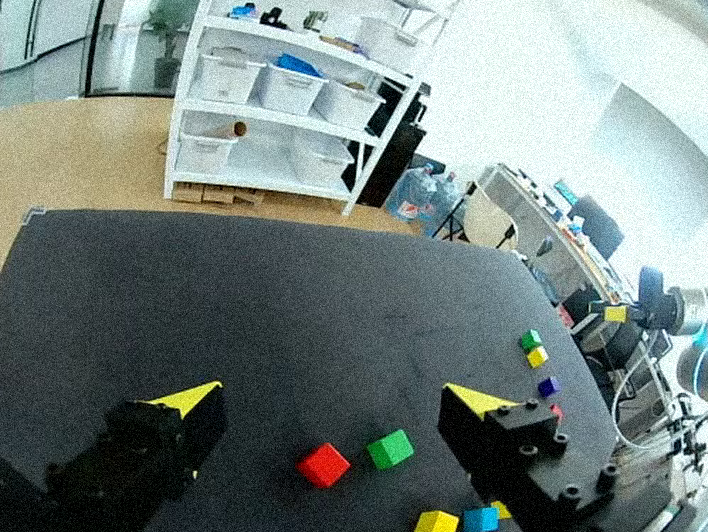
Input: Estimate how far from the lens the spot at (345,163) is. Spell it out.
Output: one hundred sixty-four centimetres
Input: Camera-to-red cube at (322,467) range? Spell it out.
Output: twenty-one centimetres
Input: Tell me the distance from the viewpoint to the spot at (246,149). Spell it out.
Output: one hundred sixty-three centimetres
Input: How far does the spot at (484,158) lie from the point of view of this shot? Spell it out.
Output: two hundred eighty-five centimetres
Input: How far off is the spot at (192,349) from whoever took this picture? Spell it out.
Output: twenty-five centimetres
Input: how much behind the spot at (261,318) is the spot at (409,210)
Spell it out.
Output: one hundred eighty-four centimetres
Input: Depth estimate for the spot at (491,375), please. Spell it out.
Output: forty-two centimetres
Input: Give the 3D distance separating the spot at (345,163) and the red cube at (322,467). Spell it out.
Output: one hundred sixty-two centimetres
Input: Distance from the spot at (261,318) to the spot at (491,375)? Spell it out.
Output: thirty-six centimetres
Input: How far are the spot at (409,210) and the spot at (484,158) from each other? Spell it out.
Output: one hundred forty-three centimetres
